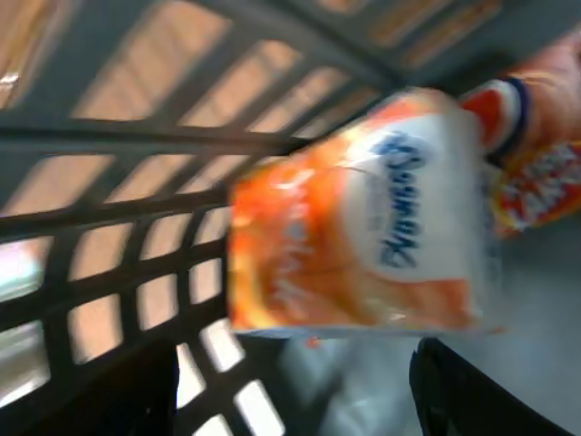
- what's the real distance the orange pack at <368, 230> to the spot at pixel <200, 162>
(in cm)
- Approximately 4.9cm
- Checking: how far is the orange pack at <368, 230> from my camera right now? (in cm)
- Approximately 8.8cm
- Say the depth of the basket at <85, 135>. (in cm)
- Approximately 7.4cm
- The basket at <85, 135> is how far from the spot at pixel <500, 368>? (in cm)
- Approximately 14.4cm
